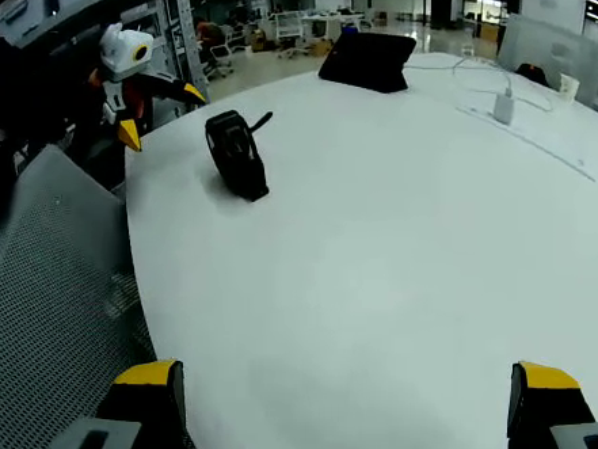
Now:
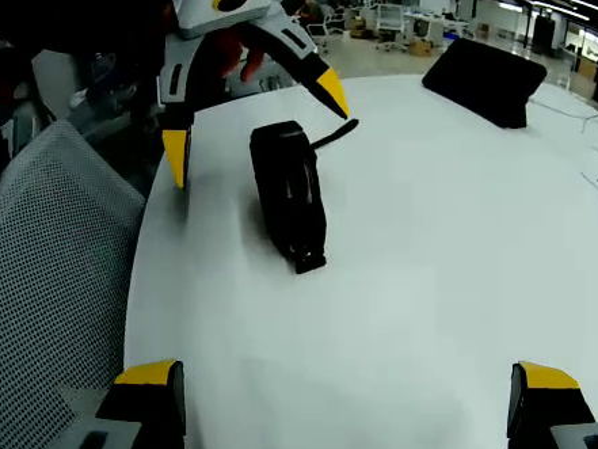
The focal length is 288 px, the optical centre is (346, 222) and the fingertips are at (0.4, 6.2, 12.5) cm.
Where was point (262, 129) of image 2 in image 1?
[212, 119]
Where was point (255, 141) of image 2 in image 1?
[209, 129]
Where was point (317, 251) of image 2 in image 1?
[261, 183]
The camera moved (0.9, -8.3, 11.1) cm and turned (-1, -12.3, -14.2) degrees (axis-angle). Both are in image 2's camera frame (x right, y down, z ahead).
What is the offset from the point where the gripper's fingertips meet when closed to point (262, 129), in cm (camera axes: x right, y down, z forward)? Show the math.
In image 1: (212, 119)
Lens distortion: too large to triangulate
Depth: about 20.7 cm
Right of the camera: about -6.5 cm
Down from the camera: about -7.2 cm
From the fingertips = (right, down, depth) - fingertips = (-6.5, -7.2, 20.7) - (0.4, 6.2, 12.5) = (-6.9, -13.4, 8.2) cm
Between the fingers? no
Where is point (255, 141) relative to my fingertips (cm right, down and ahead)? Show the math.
In image 1: (209, 129)
Lens distortion: too large to triangulate
Depth: about 19.7 cm
Right of the camera: about -6.7 cm
Down from the camera: about -5.9 cm
From the fingertips = (right, down, depth) - fingertips = (-6.7, -5.9, 19.7) - (0.4, 6.2, 12.5) = (-7.1, -12.1, 7.2) cm
Between the fingers? no
